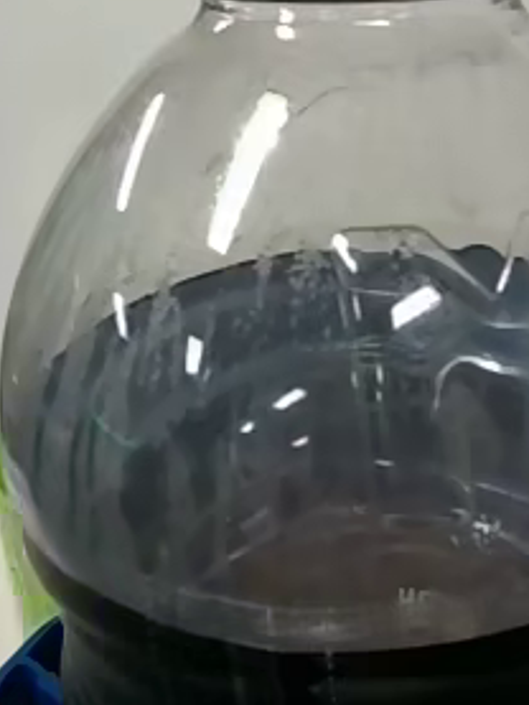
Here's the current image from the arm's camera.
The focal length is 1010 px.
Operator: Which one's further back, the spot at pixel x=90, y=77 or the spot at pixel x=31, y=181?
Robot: The spot at pixel x=31, y=181.
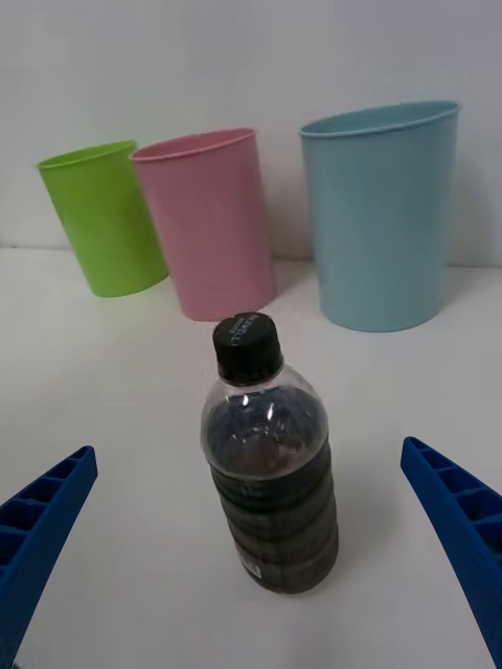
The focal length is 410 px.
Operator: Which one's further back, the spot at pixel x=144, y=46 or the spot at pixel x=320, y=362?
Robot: The spot at pixel x=144, y=46.
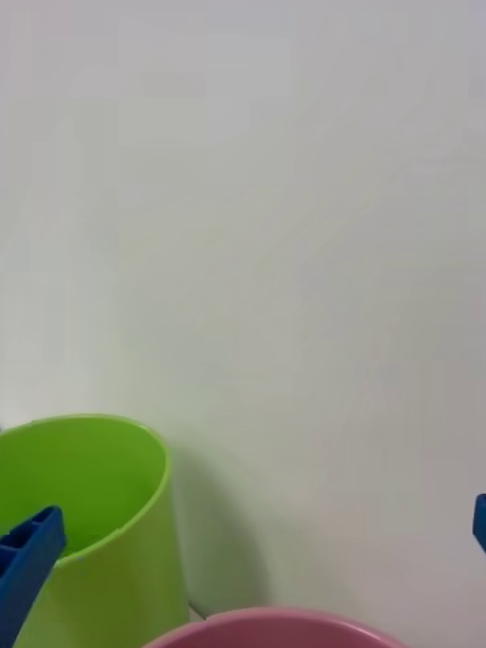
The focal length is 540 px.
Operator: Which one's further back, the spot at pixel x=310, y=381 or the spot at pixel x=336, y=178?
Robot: The spot at pixel x=310, y=381.
